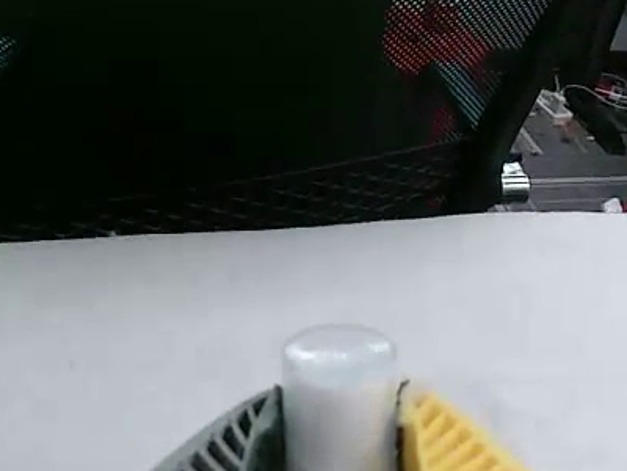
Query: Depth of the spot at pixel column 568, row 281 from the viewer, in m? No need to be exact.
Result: roughly 0.38 m
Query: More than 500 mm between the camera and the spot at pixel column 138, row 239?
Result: nope
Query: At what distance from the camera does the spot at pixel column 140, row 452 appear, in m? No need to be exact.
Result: roughly 0.26 m
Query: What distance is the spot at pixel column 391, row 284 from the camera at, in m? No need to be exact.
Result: roughly 0.36 m
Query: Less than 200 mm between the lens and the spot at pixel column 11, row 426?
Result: nope
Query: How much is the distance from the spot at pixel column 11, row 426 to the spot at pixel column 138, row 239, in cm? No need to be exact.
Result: roughly 12 cm
